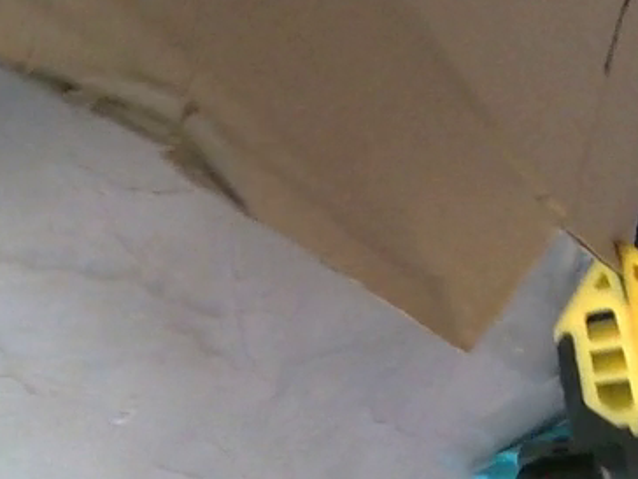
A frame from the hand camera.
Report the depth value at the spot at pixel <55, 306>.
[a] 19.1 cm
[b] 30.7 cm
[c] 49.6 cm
a
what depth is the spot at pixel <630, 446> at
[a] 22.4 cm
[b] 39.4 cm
a
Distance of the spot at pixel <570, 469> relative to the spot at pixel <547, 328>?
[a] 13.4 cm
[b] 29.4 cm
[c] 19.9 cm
c
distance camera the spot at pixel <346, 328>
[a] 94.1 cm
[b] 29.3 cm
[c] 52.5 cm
b
